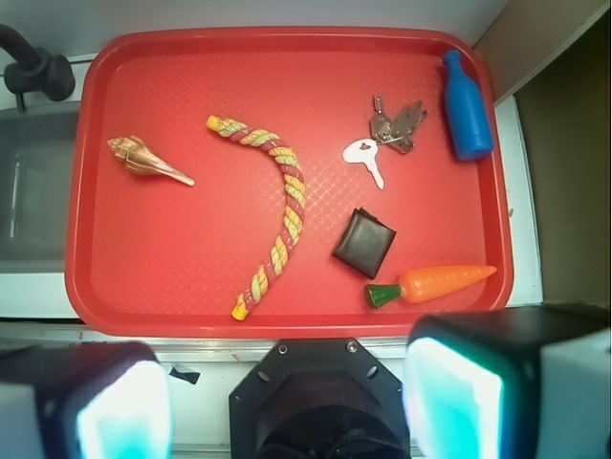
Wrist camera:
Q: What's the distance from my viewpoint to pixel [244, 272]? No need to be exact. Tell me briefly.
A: The depth at pixel [244, 272] is 290 millimeters.
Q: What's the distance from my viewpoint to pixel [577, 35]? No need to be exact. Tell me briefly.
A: The depth at pixel [577, 35] is 198 millimeters.
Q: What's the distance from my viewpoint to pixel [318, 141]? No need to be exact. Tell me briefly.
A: The depth at pixel [318, 141] is 302 millimeters.
